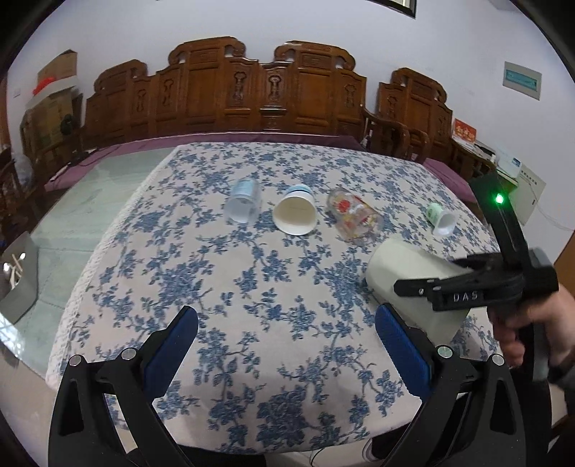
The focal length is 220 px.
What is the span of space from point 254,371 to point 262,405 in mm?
39

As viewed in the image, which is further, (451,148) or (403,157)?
(451,148)

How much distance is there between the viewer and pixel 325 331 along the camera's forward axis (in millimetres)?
244

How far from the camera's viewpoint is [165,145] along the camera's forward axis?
1.021 m

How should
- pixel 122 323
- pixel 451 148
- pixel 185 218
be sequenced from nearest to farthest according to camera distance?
1. pixel 122 323
2. pixel 185 218
3. pixel 451 148

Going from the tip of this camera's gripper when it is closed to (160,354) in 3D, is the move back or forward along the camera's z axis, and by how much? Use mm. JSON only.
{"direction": "back", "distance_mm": 60}

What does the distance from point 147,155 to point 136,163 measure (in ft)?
0.208

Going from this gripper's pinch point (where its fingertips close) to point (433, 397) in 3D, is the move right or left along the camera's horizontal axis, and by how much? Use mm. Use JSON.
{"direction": "right", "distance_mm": 45}

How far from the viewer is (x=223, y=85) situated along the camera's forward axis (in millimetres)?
1078

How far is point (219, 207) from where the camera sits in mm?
407

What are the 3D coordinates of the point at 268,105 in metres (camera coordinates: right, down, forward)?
(-0.114, -0.861, 1.176)

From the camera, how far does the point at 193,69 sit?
0.986m

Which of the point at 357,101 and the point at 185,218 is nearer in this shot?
the point at 185,218

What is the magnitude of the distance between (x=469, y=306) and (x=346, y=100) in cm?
146.0

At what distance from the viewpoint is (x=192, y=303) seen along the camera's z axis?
0.252m

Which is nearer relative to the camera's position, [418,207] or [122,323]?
[122,323]

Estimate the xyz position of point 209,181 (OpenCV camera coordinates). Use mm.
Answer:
(-183, -146, 481)

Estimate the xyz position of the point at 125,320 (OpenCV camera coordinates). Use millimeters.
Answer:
(-207, 98, 215)

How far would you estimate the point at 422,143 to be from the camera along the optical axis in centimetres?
82.1

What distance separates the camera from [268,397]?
0.598 feet

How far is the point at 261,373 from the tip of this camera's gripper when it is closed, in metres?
0.125

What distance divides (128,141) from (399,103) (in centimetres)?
195.1

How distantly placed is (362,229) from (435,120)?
5.171 feet

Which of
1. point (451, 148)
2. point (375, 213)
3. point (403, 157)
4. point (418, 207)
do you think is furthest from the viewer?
point (451, 148)

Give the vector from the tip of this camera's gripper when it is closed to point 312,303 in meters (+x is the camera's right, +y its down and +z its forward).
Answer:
(0.032, 0.040, 0.142)

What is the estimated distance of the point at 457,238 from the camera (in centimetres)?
41.8

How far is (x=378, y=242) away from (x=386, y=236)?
0.028m
